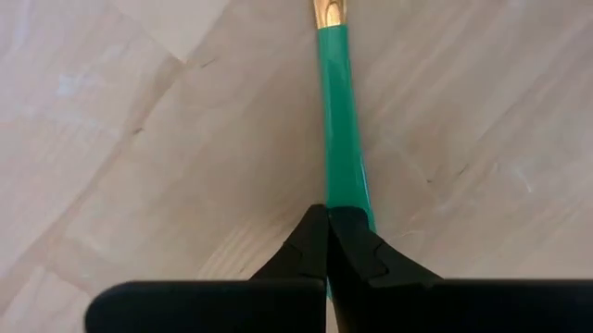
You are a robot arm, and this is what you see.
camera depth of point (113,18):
8.5 centimetres
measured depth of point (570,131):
9.6 centimetres
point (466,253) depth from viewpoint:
10.2 centimetres
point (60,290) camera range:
9.9 centimetres
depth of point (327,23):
8.7 centimetres
